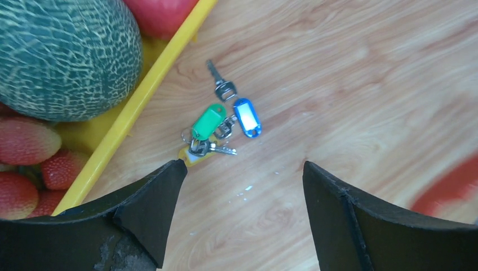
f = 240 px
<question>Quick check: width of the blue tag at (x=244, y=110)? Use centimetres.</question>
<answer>Around 2.3 centimetres</answer>
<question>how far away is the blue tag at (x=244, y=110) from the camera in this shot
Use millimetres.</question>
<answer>Around 285 millimetres</answer>
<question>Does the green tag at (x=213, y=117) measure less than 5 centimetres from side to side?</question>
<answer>Yes</answer>
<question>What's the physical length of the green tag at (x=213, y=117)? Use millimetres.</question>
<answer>Around 49 millimetres</answer>
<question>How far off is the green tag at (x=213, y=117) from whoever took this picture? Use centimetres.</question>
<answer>Around 27.8 centimetres</answer>
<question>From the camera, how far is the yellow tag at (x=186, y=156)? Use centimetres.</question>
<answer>Around 27.1 centimetres</answer>
